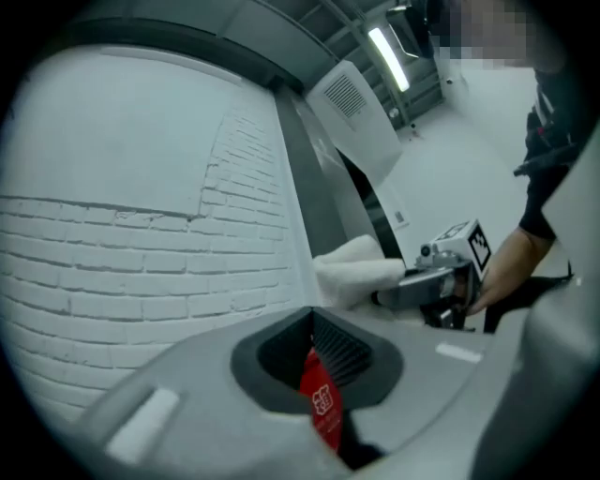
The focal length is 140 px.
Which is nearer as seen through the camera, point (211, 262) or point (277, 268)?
point (211, 262)

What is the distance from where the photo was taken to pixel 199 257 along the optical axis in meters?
0.379

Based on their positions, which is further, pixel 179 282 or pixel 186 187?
pixel 186 187

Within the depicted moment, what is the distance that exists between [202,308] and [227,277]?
123 millimetres

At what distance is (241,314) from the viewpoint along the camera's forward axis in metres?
0.400

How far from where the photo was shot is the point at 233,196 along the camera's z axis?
0.540 metres

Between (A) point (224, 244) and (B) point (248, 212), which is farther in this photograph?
(B) point (248, 212)

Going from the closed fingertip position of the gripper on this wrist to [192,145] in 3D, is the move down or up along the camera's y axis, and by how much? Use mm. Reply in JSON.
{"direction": "up", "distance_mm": 468}

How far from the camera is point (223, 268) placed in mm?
420

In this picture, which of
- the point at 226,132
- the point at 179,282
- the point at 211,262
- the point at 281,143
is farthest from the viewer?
the point at 281,143

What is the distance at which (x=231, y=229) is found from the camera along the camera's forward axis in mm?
486

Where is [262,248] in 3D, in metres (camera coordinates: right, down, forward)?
(-0.169, 0.044, 0.544)

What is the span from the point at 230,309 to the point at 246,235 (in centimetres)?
27.0

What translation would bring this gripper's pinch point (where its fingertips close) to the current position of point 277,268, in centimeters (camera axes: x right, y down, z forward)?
(-11.7, 7.2, 44.9)

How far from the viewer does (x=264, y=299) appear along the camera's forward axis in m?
0.472

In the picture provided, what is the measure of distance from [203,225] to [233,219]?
0.376 feet

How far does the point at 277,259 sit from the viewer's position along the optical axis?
0.576 meters

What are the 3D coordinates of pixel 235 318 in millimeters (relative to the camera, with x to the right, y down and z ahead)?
(-217, 253, 383)

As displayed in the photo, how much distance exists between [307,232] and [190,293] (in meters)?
0.515

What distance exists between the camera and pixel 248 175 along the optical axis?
2.081ft

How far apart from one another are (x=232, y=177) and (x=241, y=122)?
21.25 inches

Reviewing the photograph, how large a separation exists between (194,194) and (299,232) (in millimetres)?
468

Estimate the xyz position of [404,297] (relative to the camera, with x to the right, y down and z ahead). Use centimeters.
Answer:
(9.8, 5.9, 11.6)

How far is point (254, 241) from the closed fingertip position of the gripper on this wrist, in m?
0.472

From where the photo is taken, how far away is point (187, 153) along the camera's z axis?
445mm

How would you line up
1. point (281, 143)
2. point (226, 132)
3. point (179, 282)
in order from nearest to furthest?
point (179, 282) → point (226, 132) → point (281, 143)
